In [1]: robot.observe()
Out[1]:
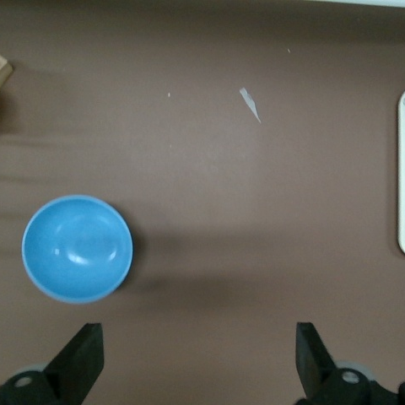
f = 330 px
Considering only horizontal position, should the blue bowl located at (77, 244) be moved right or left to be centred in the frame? Right
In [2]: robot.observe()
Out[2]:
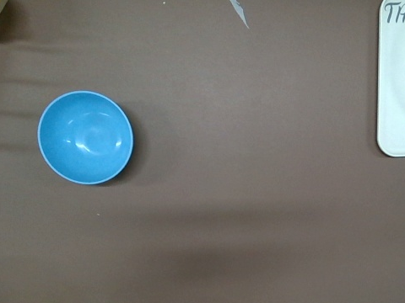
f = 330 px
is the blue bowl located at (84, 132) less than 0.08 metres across No
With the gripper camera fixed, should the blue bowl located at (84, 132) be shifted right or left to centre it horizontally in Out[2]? Right
